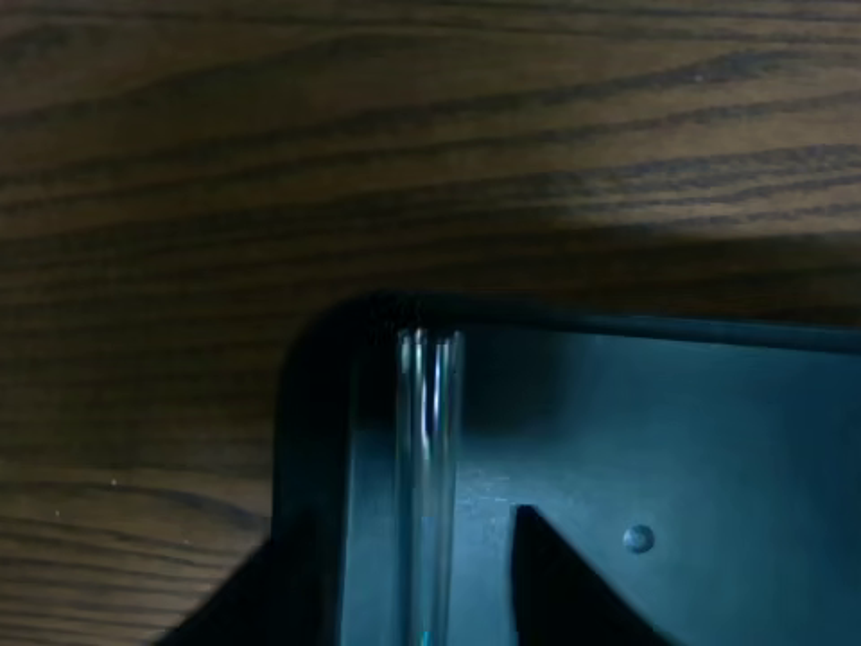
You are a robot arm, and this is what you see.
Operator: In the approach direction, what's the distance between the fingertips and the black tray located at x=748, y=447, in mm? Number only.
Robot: 60
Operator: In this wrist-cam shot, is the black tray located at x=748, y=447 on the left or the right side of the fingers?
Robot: right
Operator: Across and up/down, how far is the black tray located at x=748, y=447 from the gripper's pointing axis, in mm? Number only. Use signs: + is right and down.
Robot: 92, 27
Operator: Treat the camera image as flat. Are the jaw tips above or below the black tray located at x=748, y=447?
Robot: below
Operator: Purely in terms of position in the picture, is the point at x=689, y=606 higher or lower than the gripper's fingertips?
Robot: lower
